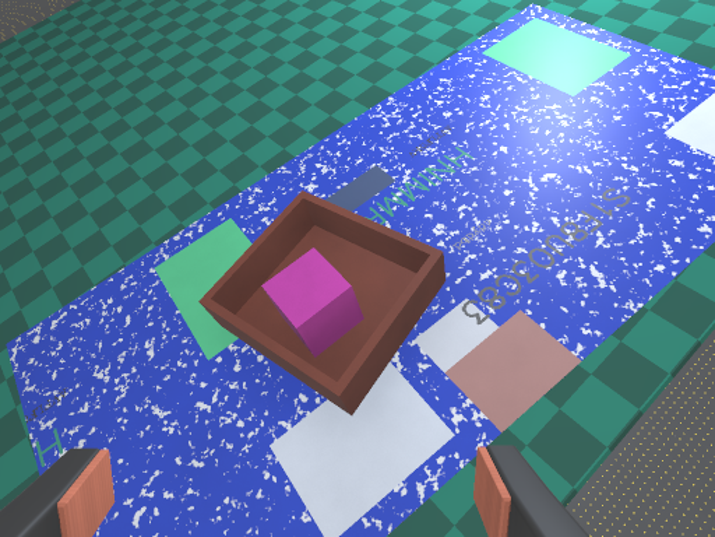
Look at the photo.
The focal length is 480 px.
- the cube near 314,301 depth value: 29 cm
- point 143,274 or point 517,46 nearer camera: point 143,274
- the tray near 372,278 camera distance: 34 cm
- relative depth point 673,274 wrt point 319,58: -22 cm
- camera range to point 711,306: 29 cm
